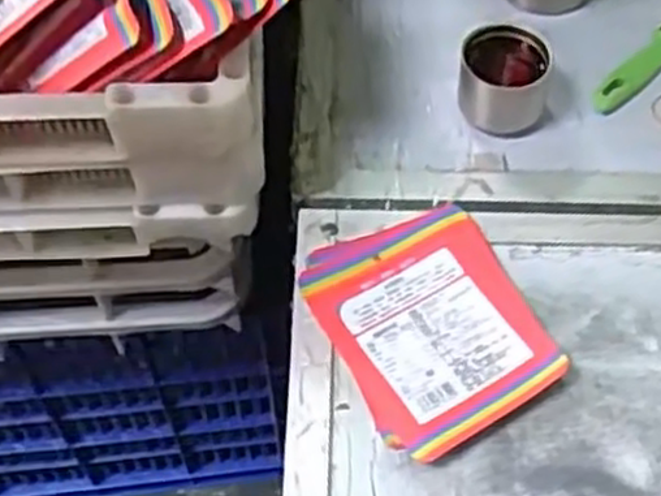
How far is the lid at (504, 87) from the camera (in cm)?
65.8
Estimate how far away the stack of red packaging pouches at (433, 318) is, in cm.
57.9
